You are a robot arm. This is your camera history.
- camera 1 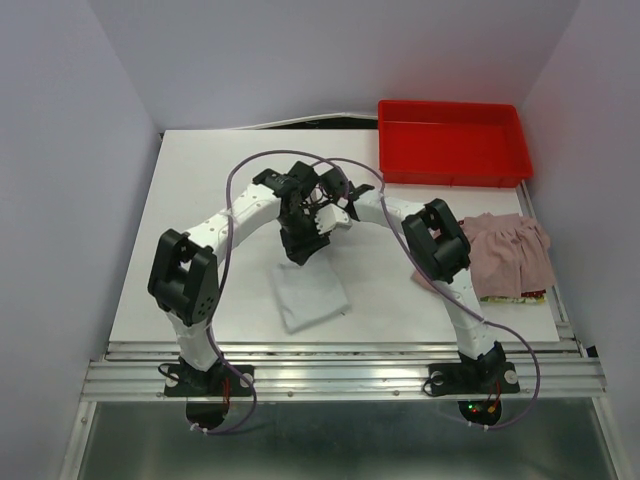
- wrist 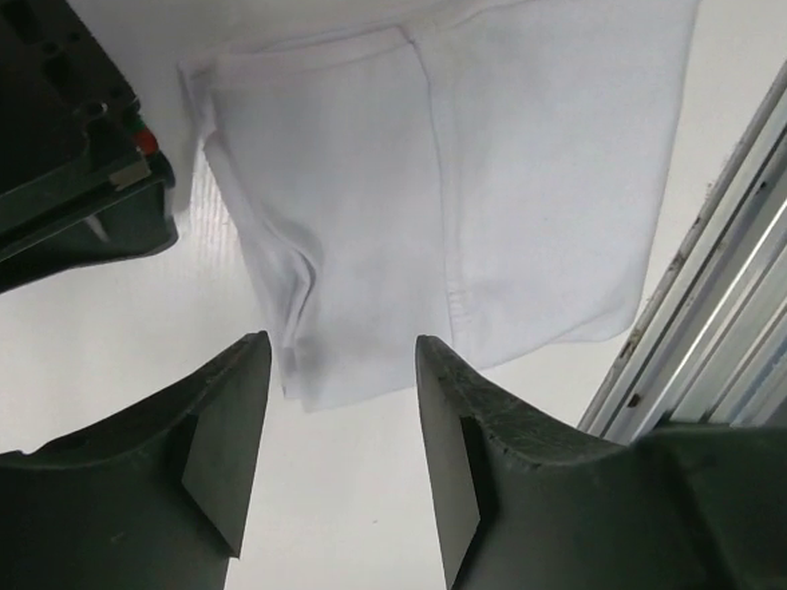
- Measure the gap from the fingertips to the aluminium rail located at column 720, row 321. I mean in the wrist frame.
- About 25.6 cm
